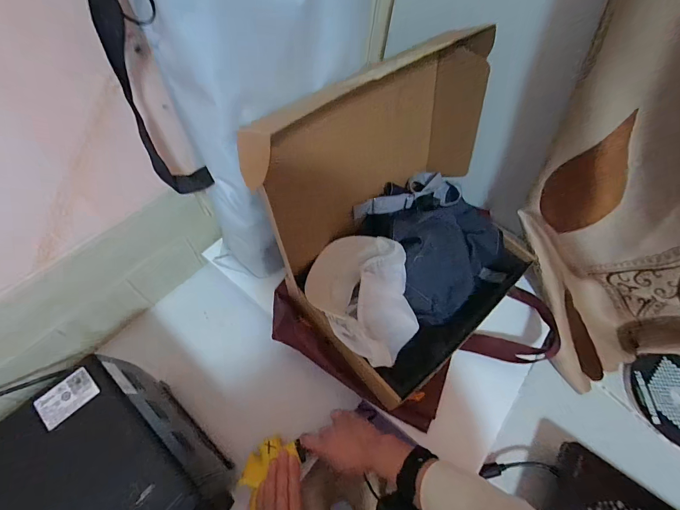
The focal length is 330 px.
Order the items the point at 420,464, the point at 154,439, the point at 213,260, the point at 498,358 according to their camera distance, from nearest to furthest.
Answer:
the point at 154,439 → the point at 420,464 → the point at 498,358 → the point at 213,260

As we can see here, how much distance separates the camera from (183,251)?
24.07 inches

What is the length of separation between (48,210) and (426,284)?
1.776 feet

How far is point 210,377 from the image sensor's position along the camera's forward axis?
1.999 ft

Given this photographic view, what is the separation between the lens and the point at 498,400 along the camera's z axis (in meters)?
0.553

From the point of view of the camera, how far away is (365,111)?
1.548 feet

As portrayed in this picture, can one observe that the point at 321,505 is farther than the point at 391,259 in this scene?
Yes

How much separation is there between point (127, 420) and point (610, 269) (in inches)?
29.31

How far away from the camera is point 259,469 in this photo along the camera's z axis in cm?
50.3

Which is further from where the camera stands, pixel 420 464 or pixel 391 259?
pixel 391 259

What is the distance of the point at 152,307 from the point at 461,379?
57.2 cm

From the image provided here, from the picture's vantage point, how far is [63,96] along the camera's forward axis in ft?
1.119

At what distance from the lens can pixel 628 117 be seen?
0.400m

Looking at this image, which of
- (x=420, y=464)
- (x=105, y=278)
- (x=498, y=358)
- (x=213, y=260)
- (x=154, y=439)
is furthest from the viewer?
(x=213, y=260)

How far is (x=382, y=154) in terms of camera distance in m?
0.539

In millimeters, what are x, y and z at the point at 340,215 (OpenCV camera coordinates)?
(0, -66, 550)

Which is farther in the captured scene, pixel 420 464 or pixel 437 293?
pixel 437 293

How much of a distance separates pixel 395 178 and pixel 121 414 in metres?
0.519

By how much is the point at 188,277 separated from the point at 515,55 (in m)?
0.687

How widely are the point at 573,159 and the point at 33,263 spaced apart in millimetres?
741

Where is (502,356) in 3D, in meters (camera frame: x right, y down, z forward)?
(0.272, 0.170, 0.557)

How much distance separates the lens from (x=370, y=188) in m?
0.556

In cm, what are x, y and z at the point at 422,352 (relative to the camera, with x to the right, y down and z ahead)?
(12.7, 15.0, 51.1)
